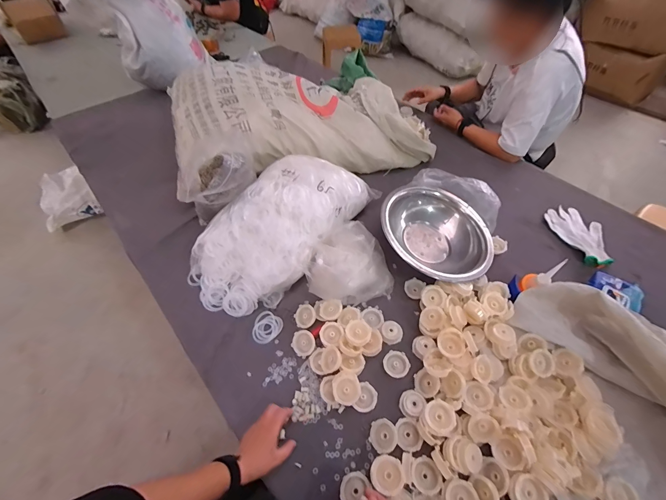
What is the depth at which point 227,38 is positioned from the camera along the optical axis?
191.0cm

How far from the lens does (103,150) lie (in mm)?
1127

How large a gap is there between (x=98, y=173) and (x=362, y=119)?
93.6 cm

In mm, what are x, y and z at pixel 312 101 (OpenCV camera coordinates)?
(-70, -512, 1055)

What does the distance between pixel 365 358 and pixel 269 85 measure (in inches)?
36.20

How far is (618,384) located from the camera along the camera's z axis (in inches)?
26.20

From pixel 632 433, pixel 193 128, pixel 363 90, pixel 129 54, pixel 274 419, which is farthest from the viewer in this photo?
pixel 129 54

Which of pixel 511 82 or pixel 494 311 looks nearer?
pixel 494 311

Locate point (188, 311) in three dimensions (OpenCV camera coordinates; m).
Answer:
(-0.374, 0.160, 0.791)

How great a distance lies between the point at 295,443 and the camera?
569 millimetres

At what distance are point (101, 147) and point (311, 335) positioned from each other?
1.091 metres

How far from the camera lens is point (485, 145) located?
1.111m

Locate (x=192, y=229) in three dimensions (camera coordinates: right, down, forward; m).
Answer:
(-0.427, -0.062, 0.931)

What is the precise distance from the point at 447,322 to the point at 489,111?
906mm

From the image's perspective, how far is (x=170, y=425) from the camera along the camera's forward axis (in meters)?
1.295

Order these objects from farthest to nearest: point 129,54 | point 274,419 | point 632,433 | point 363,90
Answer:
point 129,54
point 363,90
point 632,433
point 274,419

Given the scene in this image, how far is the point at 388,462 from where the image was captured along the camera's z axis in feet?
1.788

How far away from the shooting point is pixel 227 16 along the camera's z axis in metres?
2.075

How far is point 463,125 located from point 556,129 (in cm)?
34.6

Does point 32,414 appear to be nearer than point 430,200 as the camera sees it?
No

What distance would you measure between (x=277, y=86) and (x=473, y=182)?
2.390 ft

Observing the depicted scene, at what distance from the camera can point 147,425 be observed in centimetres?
130.6

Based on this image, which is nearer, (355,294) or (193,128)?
(355,294)
